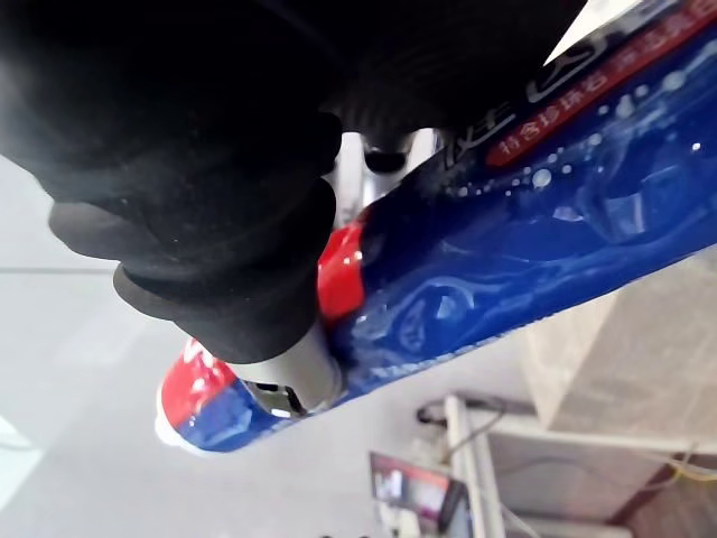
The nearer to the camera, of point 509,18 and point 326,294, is point 509,18.
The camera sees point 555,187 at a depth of 0.07 m.
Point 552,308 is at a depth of 0.09 m.
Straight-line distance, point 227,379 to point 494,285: 0.09 m.
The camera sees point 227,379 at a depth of 0.11 m.
